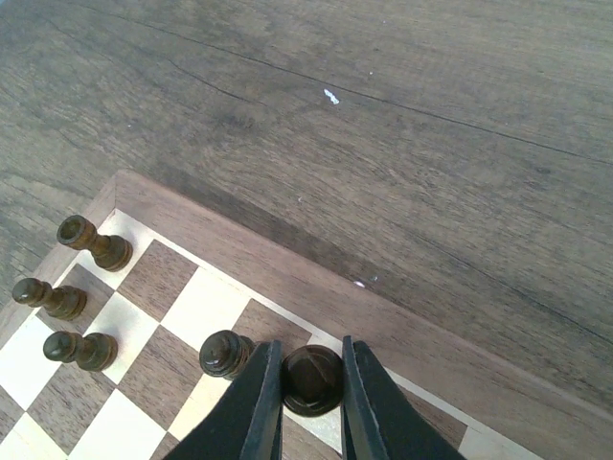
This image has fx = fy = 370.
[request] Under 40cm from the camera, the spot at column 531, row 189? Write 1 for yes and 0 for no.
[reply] 1
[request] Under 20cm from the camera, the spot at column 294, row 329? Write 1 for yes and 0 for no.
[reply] 1
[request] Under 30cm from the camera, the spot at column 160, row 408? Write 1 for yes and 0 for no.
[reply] 1
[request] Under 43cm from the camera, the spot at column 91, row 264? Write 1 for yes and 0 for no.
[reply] 1
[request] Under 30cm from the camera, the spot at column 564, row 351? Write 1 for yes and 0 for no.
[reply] 1
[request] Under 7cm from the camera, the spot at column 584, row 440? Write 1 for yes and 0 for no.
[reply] 0
